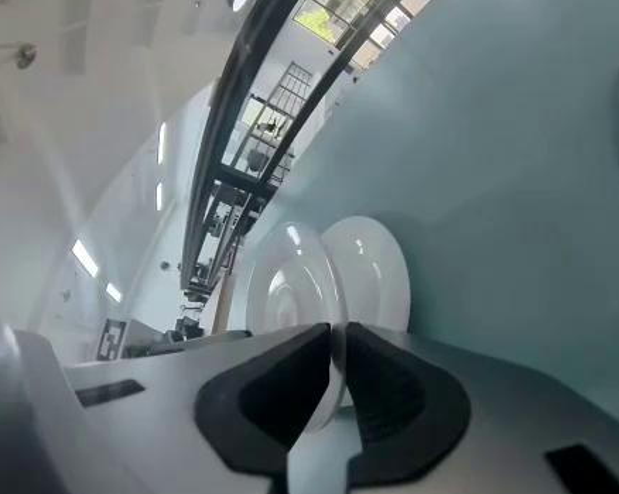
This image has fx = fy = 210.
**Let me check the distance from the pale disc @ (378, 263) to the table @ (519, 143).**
0.137m

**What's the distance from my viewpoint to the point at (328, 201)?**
0.297m

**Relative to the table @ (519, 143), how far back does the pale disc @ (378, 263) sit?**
0.086m

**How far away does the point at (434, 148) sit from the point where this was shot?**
0.152m

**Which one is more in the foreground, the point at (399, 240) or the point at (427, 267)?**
the point at (427, 267)

